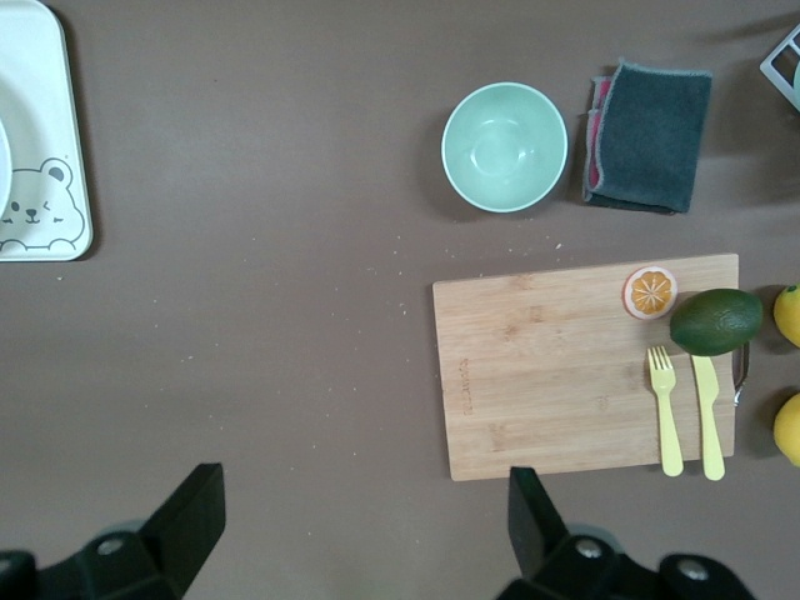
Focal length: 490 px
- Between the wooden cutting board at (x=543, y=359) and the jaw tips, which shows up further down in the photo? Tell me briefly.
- In the photo, the jaw tips appear further down.
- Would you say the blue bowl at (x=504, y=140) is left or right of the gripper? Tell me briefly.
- Right, that's it.
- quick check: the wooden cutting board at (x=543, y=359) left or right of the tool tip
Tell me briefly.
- Right, as far as I can tell.
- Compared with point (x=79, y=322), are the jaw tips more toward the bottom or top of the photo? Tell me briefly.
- The jaw tips are nearer the bottom of the photo than point (x=79, y=322).
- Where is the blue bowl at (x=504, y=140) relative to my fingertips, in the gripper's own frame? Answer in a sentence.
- The TCP reaches the blue bowl at (x=504, y=140) after a tool-frame translation of 4.7 in right, 7.3 in up and 14.0 in forward.
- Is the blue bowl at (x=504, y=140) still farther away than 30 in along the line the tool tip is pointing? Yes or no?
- No.
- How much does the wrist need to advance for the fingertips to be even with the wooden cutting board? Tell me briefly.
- Still 14.6 in.
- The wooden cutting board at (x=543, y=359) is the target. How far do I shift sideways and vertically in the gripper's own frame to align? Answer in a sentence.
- It's 6.7 in right and 1.9 in down in the gripper's frame.
